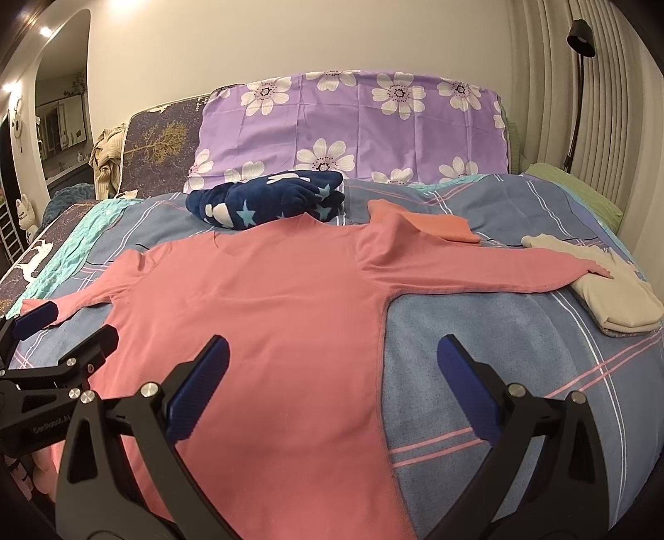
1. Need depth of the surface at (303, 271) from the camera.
353 millimetres
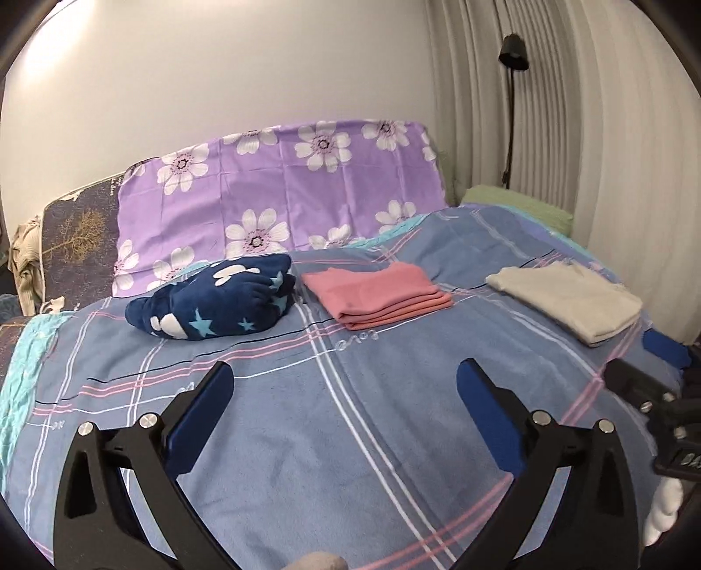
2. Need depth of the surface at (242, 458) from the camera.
228 millimetres
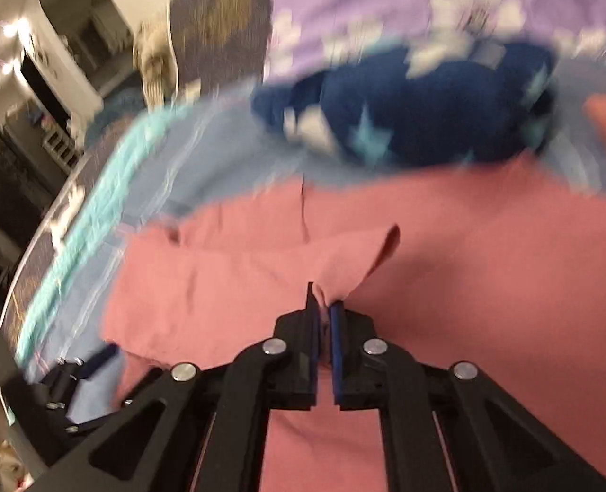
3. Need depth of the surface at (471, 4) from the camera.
407 millimetres
